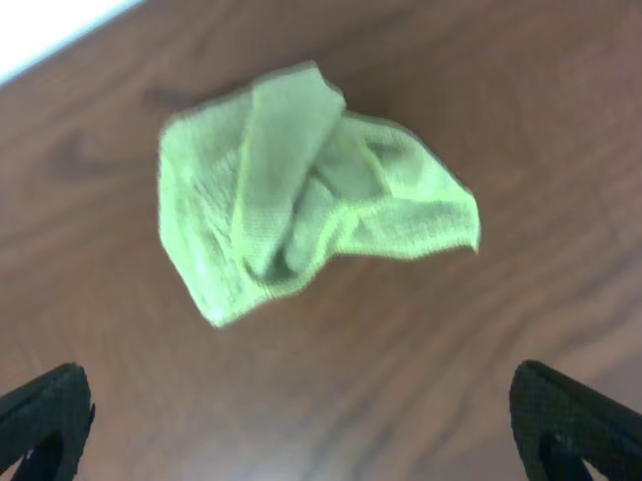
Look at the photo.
- What distance separates the point at column 284, row 251 from the camera?
a) 210 mm
b) 390 mm
- a
- How far off is the point at column 253, row 438 from whoever took this picture?
a) 115 mm
b) 248 mm
- b
- Estimate how far from the lens the point at column 129, row 202 is.
a) 144 mm
b) 273 mm
- b
- camera distance: the point at column 88, row 277 less than the point at column 226, row 285?
a) No
b) Yes
- a
- The point at column 226, row 285 is how far from the point at column 296, row 191?
a) 67 mm
b) 133 mm
- a
